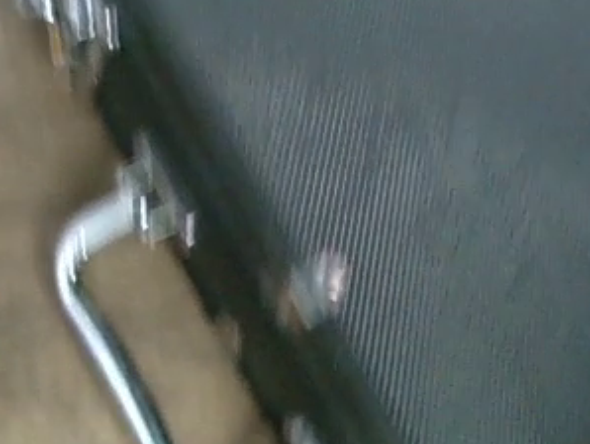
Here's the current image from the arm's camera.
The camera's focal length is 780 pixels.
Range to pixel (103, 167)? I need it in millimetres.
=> Approximately 254 millimetres
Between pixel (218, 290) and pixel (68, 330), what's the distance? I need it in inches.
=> Approximately 1.8 inches
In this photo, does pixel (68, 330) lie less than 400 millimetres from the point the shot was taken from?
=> Yep
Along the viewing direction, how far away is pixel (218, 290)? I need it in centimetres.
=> Approximately 23.8 centimetres
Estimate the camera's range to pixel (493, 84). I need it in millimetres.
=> Approximately 259 millimetres
